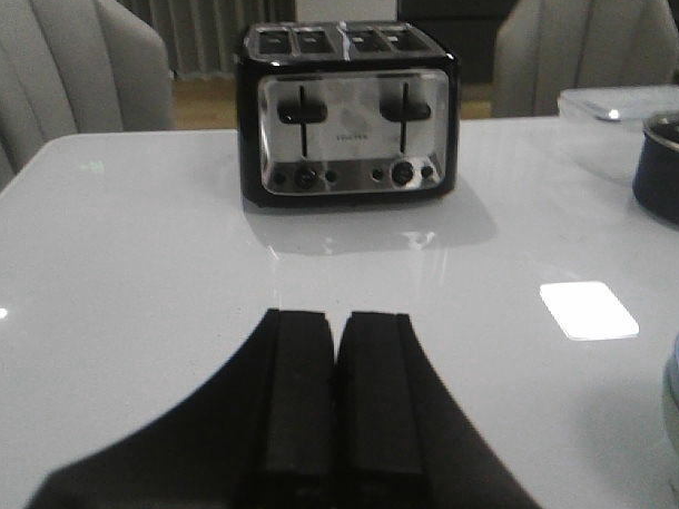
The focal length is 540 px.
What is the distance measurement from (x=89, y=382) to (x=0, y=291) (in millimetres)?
174

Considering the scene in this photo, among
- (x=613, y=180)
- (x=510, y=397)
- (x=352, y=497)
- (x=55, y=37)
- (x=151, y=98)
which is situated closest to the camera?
(x=352, y=497)

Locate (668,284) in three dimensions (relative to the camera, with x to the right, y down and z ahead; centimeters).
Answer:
(31.8, 2.9, 53.6)

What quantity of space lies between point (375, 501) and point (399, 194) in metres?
0.590

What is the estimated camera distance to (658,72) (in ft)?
4.773

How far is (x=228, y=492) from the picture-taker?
0.206ft

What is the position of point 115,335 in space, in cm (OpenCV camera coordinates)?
(-18.9, 6.8, 46.7)

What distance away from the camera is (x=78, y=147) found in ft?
2.716

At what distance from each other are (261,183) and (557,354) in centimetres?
36.2

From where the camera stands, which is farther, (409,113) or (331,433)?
(409,113)

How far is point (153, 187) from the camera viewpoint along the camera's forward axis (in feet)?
2.343

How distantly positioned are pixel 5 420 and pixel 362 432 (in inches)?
15.83

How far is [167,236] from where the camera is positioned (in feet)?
1.992

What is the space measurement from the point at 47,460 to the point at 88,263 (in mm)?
242

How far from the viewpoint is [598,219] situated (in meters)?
0.646

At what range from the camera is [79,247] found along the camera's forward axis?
0.586 m

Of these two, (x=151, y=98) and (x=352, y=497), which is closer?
(x=352, y=497)

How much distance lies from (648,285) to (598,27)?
1.330 meters

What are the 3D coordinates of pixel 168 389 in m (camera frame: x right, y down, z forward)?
(-0.128, 0.100, 0.416)

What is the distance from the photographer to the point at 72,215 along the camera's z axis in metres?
0.649

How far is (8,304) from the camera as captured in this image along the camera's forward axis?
503 mm

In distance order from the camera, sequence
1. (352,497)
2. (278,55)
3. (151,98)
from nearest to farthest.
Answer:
(352,497), (278,55), (151,98)
